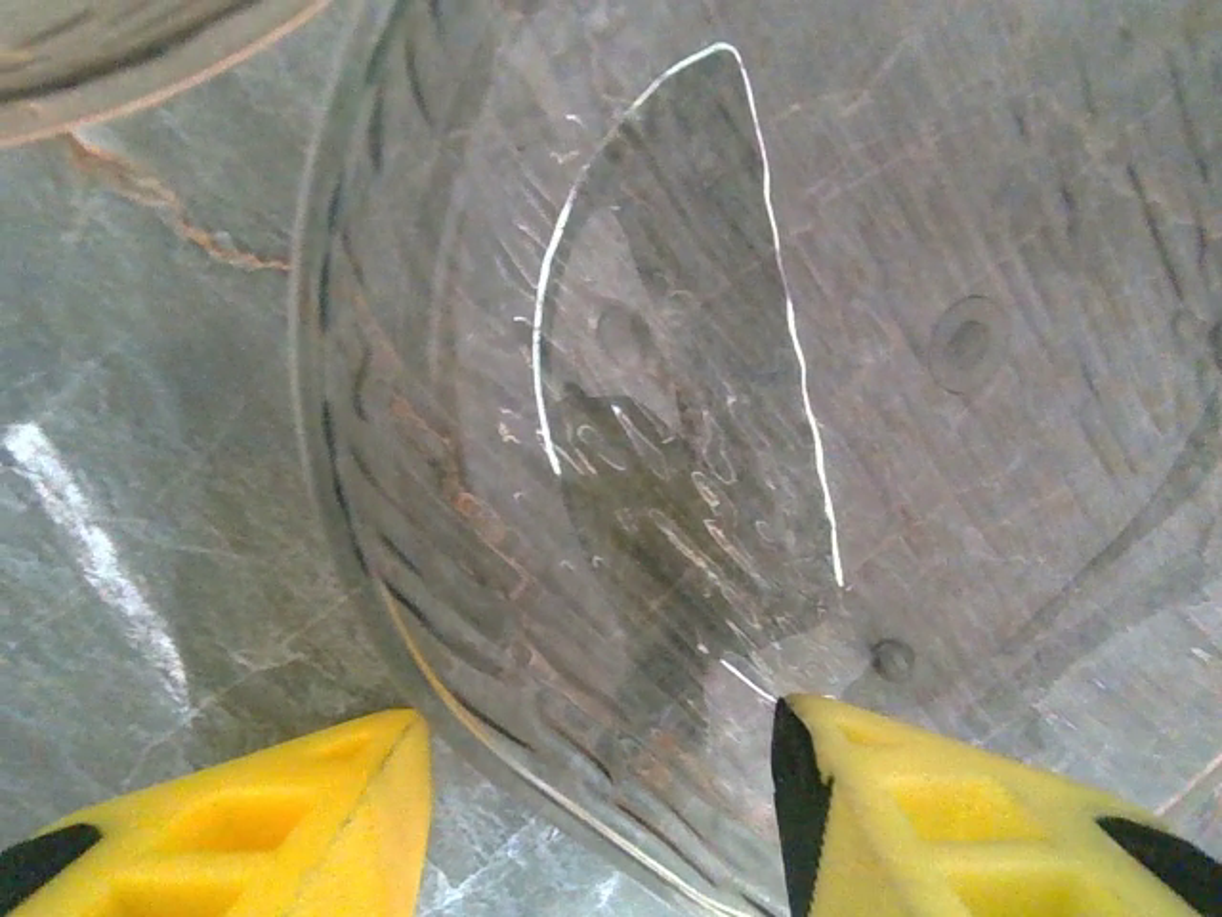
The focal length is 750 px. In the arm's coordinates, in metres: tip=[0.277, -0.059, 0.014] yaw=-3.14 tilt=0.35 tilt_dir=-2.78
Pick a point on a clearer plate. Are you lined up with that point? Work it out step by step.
Clearer plate: pixel (79, 62)
Where the gripper would land: (599, 714)
Offset right in the image ~ -0.044 m
Offset up in the image ~ 0.076 m
Image right, in the arm's axes = (cos(yaw), sin(yaw)) = (cos(-3.14), sin(-3.14)) = (-1.000, -0.002)
Image up, in the arm's axes = (-sin(yaw), cos(yaw)) = (0.002, -1.000)
Move = offset right * image right + offset up * image up = -0.044 * (-1.000, -0.002) + 0.076 * (0.002, -1.000) = (0.044, -0.076) m
New position = tip + move = (0.277, -0.059) + (0.044, -0.076) = (0.321, -0.135) m
Length of the move = sqrt(0.044**2 + (-0.076)**2) = 0.088 m
Lined up (within 0.02 m)? 0.088 >= 0.02, so no
